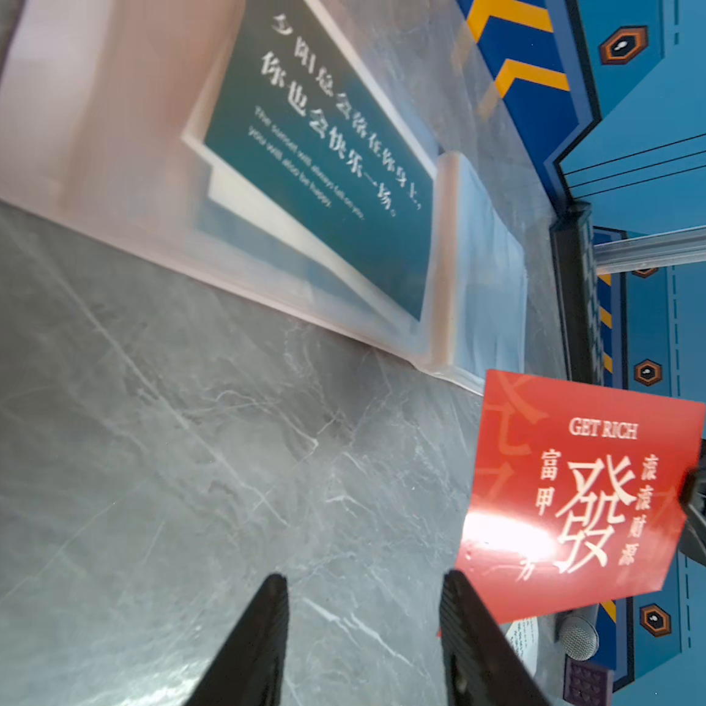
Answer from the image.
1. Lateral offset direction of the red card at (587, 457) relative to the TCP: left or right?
right
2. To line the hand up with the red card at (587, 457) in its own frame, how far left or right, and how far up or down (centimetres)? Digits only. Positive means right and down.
(9.0, 2.1)
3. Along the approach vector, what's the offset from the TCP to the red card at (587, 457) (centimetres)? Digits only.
7.1
